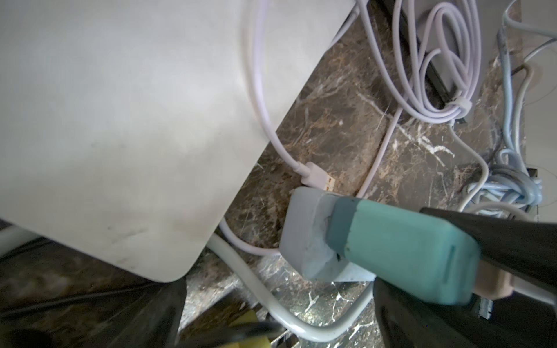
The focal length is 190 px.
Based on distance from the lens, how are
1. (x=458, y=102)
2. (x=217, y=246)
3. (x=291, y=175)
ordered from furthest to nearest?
1. (x=458, y=102)
2. (x=291, y=175)
3. (x=217, y=246)

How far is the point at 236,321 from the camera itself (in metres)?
0.109

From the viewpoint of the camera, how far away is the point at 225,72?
0.086 m

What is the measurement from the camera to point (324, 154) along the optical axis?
0.448ft

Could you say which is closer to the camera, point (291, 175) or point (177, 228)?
point (177, 228)

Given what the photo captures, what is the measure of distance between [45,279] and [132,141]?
62mm

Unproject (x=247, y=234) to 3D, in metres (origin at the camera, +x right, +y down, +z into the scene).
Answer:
(-0.016, 0.033, 0.113)

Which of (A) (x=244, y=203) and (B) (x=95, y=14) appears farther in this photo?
(A) (x=244, y=203)

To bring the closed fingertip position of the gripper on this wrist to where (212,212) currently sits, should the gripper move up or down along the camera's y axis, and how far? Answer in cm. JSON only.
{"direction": "up", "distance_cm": 3.4}

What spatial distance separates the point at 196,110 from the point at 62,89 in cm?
4.0

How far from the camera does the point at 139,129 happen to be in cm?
7.2

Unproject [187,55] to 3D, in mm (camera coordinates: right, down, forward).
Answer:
(-36, -45, 79)

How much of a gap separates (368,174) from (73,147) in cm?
17.0

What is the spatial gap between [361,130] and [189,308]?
0.157 metres

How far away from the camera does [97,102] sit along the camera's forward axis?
0.066 metres

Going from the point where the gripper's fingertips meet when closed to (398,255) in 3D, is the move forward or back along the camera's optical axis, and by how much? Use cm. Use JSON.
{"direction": "back", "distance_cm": 2.5}

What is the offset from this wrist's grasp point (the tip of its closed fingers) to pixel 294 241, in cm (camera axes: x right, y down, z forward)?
(1.0, -1.6, 1.0)

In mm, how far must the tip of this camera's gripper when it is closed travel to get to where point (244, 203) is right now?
42

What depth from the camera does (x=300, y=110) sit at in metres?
0.125

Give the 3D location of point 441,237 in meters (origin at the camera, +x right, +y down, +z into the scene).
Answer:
(0.054, 0.019, 0.064)

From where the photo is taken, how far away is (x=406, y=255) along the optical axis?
6.9cm

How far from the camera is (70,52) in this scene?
0.206ft

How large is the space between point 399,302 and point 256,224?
0.243 ft

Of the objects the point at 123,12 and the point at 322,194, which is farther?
the point at 322,194

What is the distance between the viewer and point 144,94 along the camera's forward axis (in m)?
0.072

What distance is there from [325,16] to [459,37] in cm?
15.8

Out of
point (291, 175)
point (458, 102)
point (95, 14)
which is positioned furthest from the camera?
point (458, 102)
